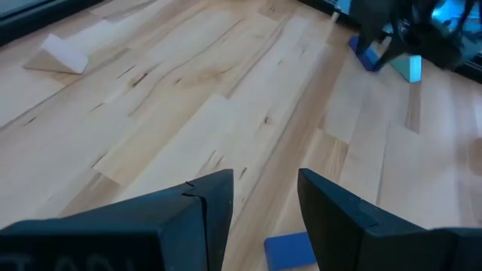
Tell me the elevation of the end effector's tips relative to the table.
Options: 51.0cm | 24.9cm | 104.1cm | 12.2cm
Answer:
12.2cm
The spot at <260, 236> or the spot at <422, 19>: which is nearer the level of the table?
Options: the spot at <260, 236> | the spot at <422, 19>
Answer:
the spot at <260, 236>
